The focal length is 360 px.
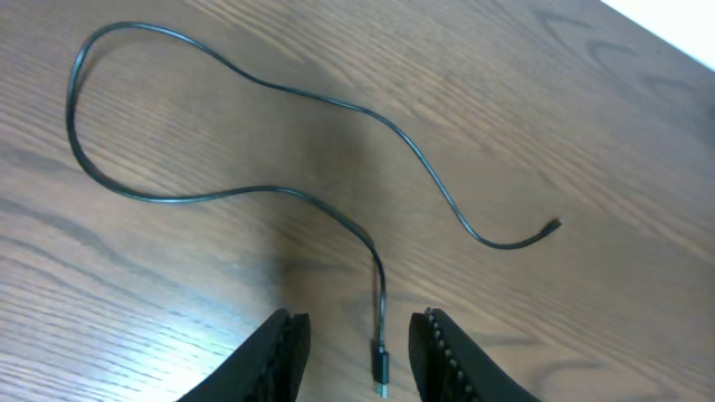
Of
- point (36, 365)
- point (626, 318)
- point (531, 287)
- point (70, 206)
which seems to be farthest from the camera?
point (626, 318)

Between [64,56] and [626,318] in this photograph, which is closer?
[64,56]

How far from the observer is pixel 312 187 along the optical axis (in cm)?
35.2

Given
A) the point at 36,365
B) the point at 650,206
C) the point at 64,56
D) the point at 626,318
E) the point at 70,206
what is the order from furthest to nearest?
the point at 650,206 > the point at 626,318 > the point at 64,56 > the point at 70,206 > the point at 36,365

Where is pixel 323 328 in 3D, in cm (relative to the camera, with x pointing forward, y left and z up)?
(32.4, 3.3, -11.4)

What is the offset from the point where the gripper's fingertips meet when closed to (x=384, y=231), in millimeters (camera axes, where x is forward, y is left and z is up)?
(268, -26, 3)

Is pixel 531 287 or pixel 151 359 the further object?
pixel 531 287

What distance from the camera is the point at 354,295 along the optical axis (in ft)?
1.111

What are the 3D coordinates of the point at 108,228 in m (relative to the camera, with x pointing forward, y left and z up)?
(0.293, 0.204, -0.022)

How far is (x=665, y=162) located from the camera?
0.511 m

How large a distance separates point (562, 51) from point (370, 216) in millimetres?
382

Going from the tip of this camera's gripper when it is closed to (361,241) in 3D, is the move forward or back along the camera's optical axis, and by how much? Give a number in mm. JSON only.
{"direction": "forward", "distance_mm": 258}

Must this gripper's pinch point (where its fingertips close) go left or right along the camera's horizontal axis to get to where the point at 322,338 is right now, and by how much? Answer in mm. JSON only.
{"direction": "left", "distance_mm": 32}

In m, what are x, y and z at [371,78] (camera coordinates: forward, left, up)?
(0.402, -0.013, 0.136)

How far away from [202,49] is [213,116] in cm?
7.2

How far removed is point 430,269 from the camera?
36.8 cm

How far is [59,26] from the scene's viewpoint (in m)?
0.319

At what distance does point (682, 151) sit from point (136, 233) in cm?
70.4

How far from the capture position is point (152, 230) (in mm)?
302

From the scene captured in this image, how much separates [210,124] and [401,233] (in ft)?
0.694

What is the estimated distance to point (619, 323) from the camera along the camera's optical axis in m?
0.420

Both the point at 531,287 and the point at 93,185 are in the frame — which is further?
the point at 531,287

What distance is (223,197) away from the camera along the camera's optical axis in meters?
0.325

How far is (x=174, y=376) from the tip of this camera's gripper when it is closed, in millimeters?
259

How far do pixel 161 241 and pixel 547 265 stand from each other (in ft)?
1.302

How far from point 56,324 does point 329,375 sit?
0.703ft

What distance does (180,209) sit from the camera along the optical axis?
312 millimetres
